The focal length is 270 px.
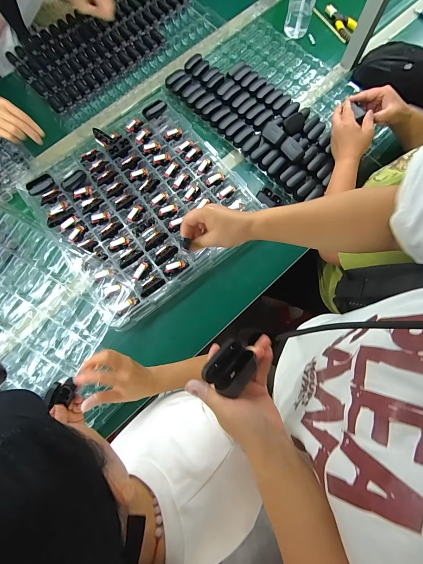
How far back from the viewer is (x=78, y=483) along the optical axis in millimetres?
231

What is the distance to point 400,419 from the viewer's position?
0.662ft

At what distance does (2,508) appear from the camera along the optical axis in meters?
0.187

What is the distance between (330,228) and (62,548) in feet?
1.396

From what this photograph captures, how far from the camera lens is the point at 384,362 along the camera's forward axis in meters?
0.226

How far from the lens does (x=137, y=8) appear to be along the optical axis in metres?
0.824

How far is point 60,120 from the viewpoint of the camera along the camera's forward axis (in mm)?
739

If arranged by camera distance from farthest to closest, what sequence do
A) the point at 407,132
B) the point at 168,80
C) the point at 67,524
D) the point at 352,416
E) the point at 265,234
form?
the point at 168,80, the point at 407,132, the point at 265,234, the point at 352,416, the point at 67,524

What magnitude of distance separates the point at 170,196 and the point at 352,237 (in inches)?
17.31

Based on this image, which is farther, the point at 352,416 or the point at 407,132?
the point at 407,132

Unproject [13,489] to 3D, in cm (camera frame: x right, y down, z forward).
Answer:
(-14.9, 15.6, 20.0)

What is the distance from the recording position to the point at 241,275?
651 millimetres

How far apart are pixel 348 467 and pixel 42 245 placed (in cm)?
67.9

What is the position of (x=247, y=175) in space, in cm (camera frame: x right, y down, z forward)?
(9.9, -29.0, 72.1)

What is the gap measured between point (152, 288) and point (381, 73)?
2.808 feet

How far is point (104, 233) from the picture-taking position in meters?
0.644

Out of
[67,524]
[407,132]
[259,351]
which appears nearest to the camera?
[67,524]

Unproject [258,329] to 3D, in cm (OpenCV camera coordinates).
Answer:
(22.1, 22.3, 125.8)

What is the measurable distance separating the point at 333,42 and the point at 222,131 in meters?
0.500

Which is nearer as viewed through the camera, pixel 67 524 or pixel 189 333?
pixel 67 524

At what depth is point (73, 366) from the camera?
557 mm

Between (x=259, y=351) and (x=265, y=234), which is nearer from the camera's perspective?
(x=259, y=351)

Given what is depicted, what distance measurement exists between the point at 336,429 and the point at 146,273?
47.3 cm
